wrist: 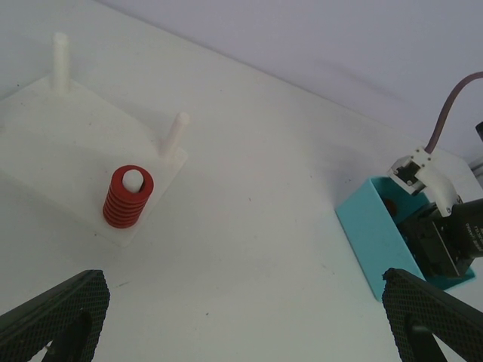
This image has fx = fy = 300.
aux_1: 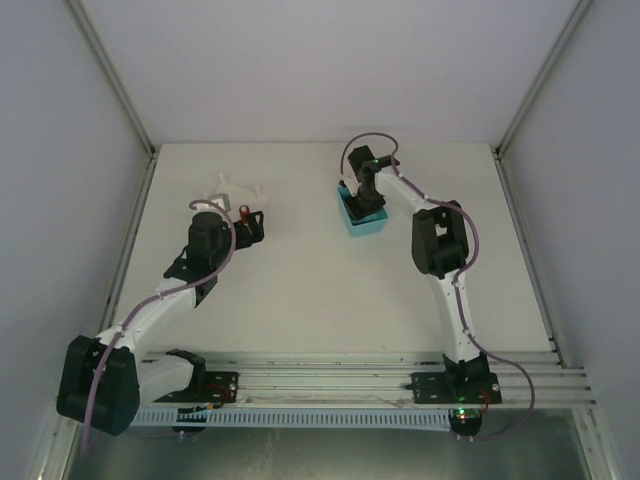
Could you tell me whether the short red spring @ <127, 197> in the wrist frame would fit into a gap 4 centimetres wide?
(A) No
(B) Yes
B
